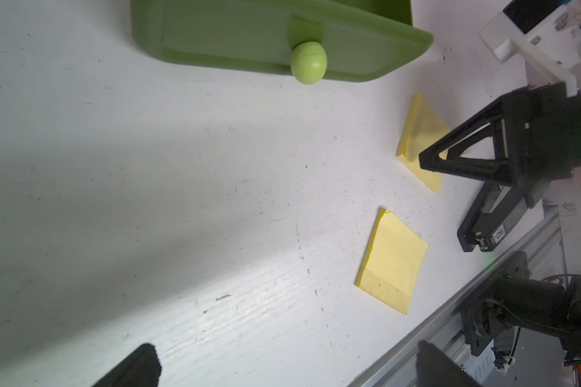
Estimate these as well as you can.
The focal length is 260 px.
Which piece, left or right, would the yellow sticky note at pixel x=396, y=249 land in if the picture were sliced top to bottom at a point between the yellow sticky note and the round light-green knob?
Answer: right
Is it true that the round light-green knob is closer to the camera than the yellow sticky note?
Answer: yes
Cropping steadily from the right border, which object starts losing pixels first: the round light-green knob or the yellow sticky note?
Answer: the yellow sticky note
